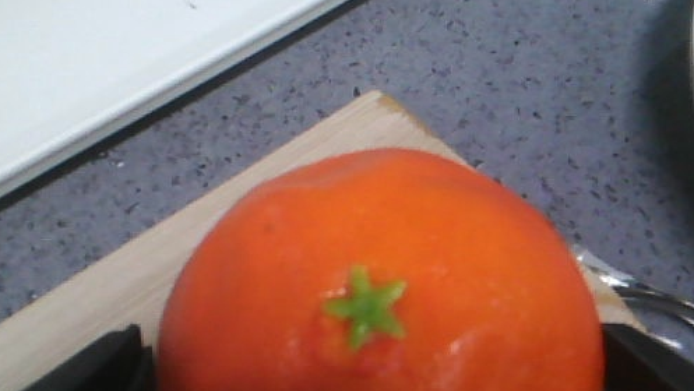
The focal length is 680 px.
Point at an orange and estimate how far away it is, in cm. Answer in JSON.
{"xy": [381, 358], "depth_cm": 7.8}
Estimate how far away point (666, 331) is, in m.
0.161
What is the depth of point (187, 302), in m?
0.090
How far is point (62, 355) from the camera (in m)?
0.138
